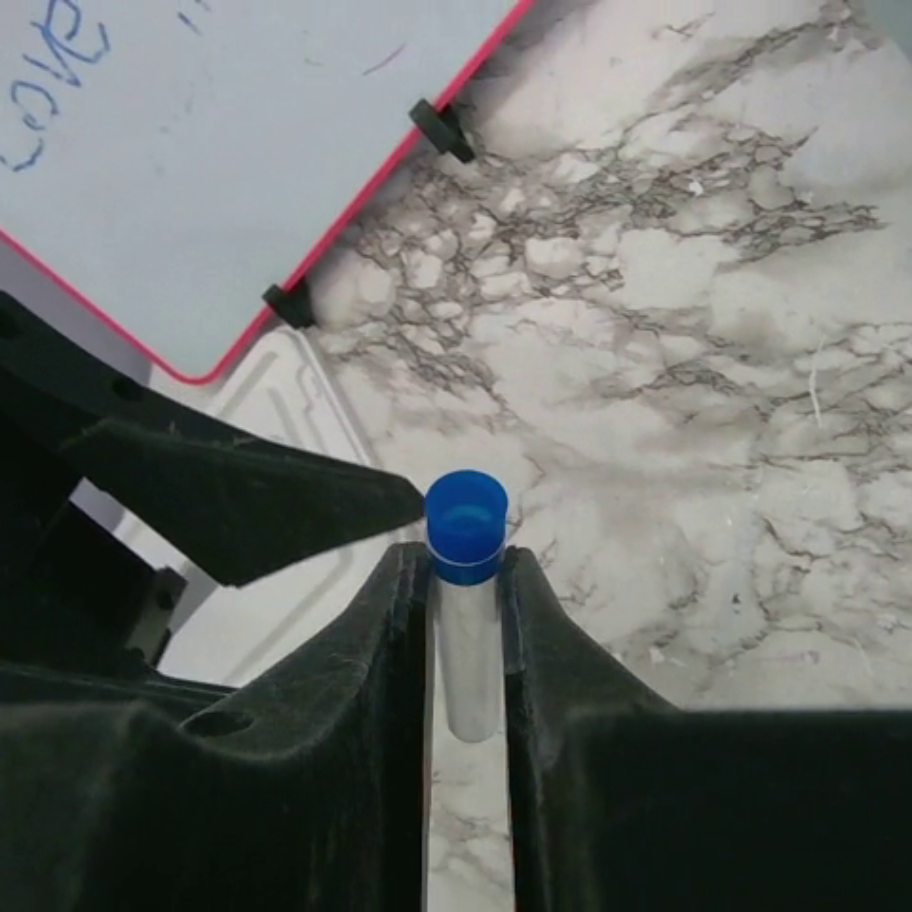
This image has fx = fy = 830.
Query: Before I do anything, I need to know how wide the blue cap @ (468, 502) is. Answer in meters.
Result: 0.012 meters or so.
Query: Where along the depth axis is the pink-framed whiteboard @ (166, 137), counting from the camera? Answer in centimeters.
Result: 49.8 centimeters.
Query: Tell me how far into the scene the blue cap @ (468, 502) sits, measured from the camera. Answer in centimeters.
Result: The camera is 13.0 centimeters from the blue cap @ (468, 502).
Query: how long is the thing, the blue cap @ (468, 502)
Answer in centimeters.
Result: Maybe 1.8 centimeters.
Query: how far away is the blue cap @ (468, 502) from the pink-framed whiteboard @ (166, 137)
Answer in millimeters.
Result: Around 465 millimeters.
